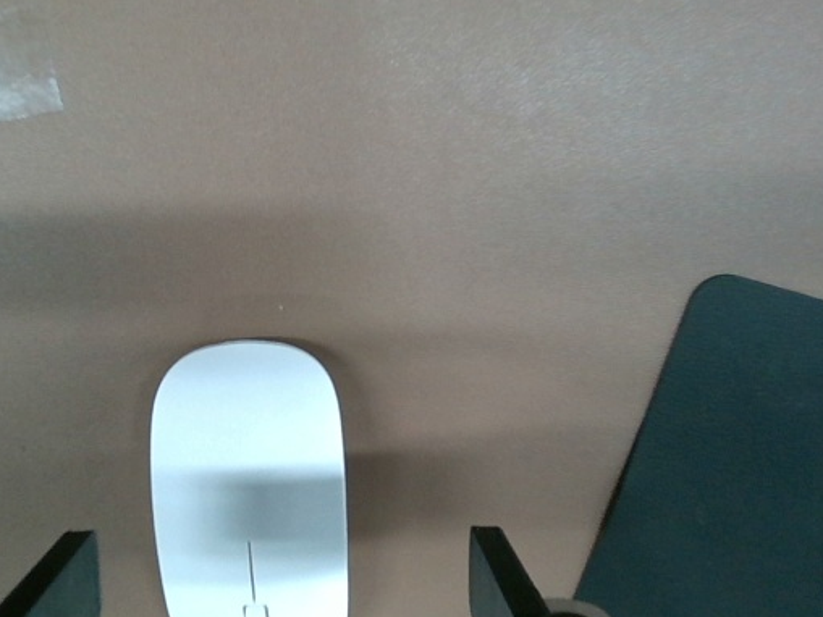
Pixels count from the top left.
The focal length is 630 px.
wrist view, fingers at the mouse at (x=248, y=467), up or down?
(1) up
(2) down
1

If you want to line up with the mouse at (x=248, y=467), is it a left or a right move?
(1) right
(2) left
2

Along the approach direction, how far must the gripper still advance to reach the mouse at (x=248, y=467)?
21 millimeters.

